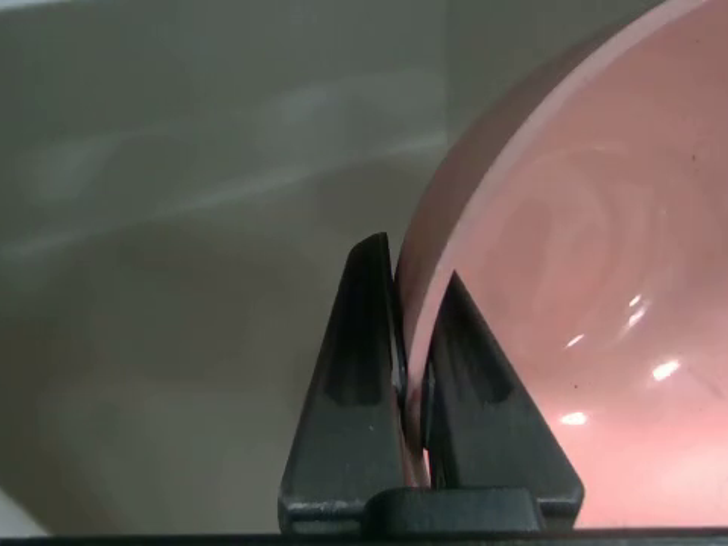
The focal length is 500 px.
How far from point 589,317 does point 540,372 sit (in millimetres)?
24

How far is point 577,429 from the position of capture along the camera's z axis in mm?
161

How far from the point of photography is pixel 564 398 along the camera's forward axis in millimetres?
163

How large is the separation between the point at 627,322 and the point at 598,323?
0.010m

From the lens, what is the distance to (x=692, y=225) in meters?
0.152

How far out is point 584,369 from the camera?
0.538 feet

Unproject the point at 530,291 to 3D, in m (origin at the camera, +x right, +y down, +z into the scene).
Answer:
(0.051, 0.006, 0.152)

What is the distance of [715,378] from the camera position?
6.23 inches

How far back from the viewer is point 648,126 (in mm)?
131

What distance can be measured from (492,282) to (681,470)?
8.7 centimetres

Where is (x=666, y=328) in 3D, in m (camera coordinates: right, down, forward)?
(0.099, 0.018, 0.163)

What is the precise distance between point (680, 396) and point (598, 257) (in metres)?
0.054

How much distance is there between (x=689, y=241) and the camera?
0.507 feet

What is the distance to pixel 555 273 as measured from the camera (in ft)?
0.505

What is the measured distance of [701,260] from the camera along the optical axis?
0.156 meters

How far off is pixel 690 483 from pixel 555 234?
3.50 inches

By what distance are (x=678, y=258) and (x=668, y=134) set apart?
0.147 ft

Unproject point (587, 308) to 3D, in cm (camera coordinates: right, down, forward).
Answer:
(7.2, 1.2, 16.1)
